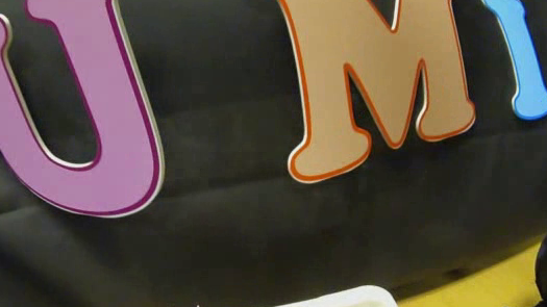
(1) Say the depth of the spot at 453,73. (Unit: centimeters)
Solution: Around 43.7 centimeters.
(2) Which one is more in the foreground, the spot at 178,215 or the spot at 473,203?
Solution: The spot at 178,215.
(3) What depth would a depth sensor at the camera report for the spot at 347,142, in centimeters?
Solution: Around 39.8 centimeters.
(4) For this image, determine the depth of the spot at 166,58. (Unit: centimeters)
Solution: Around 34.2 centimeters.
